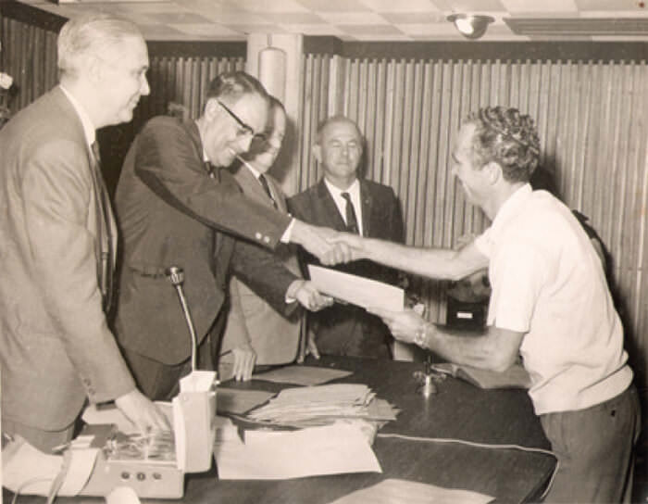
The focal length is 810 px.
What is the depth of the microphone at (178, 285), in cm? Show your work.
Opposite edges: (172, 266), (198, 368)
Real span across the view ~ 33.3 cm
Apparent span = sqrt((198 - 172)**2 + (368 - 266)**2) = 105 px
Depth = focal length * real span / apparent span = 810 * 33.3 / 105 = 256.9 cm
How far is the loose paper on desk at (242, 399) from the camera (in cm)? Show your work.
Opposite edges: (215, 392), (275, 394)
Real span across the view ~ 18.9 cm
Apparent span = sqrt((275 - 215)**2 + (394 - 392)**2) = 60 px
Depth = focal length * real span / apparent span = 810 * 18.9 / 60 = 255.1 cm
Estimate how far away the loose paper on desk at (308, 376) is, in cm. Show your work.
Opposite edges: (252, 375), (350, 375)
Real span across the view ~ 35.9 cm
Apparent span = 350 - 252 = 98 px
Depth = focal length * real span / apparent span = 810 * 35.9 / 98 = 296.7 cm
